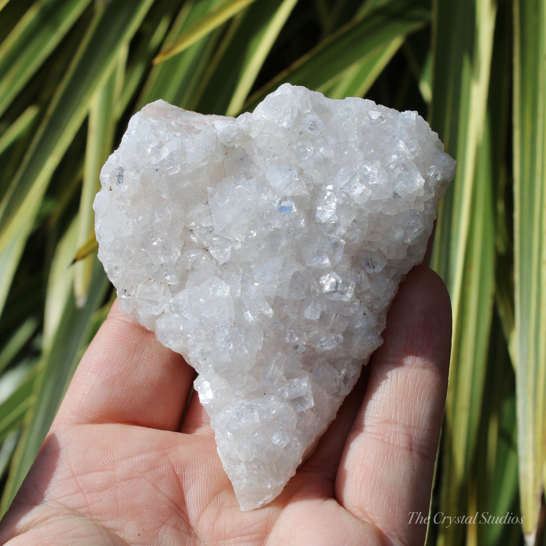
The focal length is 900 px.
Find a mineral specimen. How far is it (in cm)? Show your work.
Pixel: (267, 257)
Edge pixels: (241, 506), (297, 87)
Span in pixels = √((297 - 241)² + (506 - 87)²) = 423 px
True span ≈ 9.1 cm
Depth = focal length · true span / span in pixels = 900 · 9.1 / 423 = 19.4 cm
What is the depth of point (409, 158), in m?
0.196
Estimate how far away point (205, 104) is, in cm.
24.9
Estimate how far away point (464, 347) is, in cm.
23.0
